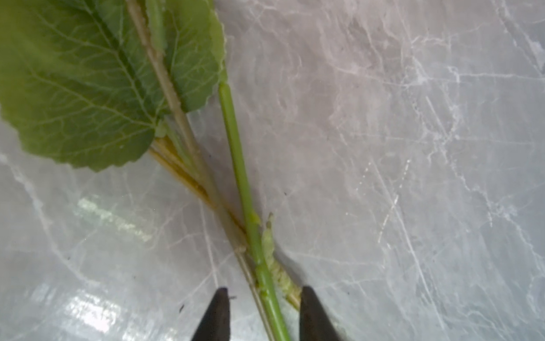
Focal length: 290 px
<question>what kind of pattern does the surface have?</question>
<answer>it's got pale, marble-like veins running across it.</answer>
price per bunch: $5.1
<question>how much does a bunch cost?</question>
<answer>a bunch costs $5.1.</answer>
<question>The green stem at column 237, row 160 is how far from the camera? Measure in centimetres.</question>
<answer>Around 12.9 centimeters.</answer>
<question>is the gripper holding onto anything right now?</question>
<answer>its two dark tips are on either side of the stems at the bottom, but it's not clear if they're actually gripping them.</answer>
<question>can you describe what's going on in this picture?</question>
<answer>some plant stems are lying on a grey, marble-look surface, with a big green leaf at the upper left. one stem is bright green and others look brownish or yellowish. two dark gripper tips poke in at the bottom edge, and light is reflecting off the surface at the lower left.</answer>
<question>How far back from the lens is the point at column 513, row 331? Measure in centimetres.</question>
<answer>The depth is 16.9 centimeters.</answer>
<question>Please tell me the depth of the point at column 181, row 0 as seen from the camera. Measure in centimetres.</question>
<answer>Its depth is about 9.3 centimeters.</answer>
